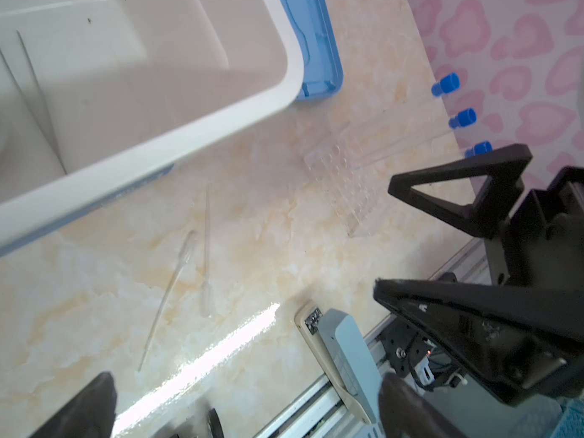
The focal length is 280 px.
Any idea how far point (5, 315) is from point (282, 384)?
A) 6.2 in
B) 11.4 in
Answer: B
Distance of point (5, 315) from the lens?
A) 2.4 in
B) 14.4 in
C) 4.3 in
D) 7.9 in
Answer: D
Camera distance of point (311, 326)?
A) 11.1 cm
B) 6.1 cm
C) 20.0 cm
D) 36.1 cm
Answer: D
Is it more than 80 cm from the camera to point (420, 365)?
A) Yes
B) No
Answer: B
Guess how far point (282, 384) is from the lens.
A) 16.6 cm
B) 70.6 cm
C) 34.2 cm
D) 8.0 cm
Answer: C
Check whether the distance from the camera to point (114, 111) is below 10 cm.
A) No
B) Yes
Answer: A
